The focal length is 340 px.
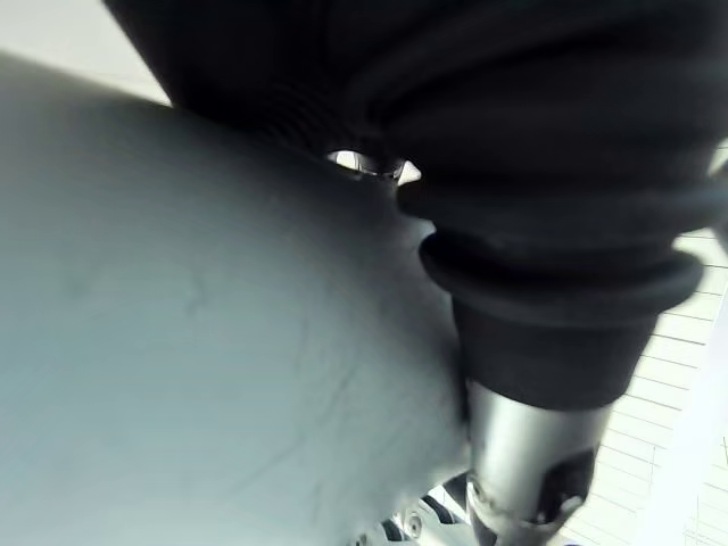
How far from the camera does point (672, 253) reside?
0.058 metres

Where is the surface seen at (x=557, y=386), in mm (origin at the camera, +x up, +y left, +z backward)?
(-19, -34, -65)

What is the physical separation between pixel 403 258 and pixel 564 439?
0.162ft

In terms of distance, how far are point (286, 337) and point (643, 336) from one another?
66mm

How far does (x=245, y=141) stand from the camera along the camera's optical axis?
6.5cm

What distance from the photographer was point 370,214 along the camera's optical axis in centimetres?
7.2

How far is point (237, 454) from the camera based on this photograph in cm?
5.7

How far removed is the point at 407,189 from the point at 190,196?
37 mm

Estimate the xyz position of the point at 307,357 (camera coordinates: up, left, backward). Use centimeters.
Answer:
(-1.4, 1.2, -6.4)

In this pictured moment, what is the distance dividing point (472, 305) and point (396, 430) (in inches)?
1.29

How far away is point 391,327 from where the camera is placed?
74 mm

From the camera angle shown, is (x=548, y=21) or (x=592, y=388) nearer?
(x=548, y=21)

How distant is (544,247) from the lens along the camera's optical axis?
0.179ft

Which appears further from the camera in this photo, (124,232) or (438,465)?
(438,465)

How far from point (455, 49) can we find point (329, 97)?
1.02 inches

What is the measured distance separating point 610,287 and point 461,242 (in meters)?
0.025

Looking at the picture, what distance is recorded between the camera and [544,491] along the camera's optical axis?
0.248 ft

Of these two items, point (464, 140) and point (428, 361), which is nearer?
point (464, 140)

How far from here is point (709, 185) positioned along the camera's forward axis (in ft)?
0.179

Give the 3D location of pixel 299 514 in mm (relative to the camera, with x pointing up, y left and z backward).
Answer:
(-44, 14, -65)

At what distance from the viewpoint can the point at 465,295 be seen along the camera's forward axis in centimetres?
6.3
